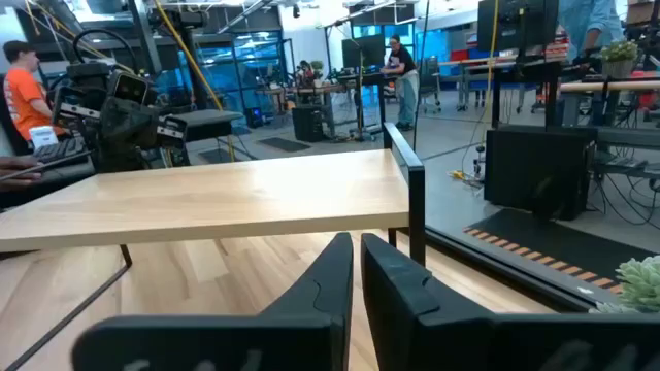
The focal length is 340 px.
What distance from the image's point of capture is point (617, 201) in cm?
210.8

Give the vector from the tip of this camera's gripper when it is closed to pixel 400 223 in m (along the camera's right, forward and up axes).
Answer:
(0.042, 0.131, -0.007)

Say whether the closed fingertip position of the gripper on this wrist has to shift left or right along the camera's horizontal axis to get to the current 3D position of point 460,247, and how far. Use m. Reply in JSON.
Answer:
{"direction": "right", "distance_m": 0.160}

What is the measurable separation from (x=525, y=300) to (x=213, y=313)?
33.4 centimetres

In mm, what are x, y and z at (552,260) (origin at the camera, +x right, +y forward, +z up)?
(1120, 1650, -362)

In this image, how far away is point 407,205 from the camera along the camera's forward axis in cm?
24.9

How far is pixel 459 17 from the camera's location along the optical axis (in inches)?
153.63

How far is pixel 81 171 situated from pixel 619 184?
2.979 metres

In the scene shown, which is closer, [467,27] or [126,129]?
[126,129]

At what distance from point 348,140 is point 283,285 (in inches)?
140.30

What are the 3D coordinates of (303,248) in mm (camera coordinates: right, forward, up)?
(-35, 500, -92)

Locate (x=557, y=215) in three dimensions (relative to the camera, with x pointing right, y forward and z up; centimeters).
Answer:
(145.8, 209.9, -17.9)

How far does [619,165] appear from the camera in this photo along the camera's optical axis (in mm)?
2016

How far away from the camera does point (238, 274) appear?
1.477 feet

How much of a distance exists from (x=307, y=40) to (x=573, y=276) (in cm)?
351.7

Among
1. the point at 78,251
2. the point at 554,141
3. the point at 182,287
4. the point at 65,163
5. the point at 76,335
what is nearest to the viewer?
the point at 76,335

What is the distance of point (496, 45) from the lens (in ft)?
8.001

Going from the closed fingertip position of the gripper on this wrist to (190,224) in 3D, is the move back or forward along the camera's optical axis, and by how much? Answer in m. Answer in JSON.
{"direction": "forward", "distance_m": 0.154}

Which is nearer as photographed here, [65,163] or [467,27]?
[65,163]

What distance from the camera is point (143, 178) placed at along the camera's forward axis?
41.9cm

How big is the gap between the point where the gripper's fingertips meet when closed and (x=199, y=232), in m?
0.179

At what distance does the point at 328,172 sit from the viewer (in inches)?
14.22

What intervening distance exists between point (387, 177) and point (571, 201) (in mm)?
2225

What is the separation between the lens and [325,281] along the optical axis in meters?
0.070

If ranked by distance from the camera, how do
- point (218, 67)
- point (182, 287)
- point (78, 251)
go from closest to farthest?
point (182, 287), point (78, 251), point (218, 67)

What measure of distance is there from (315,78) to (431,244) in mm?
3731
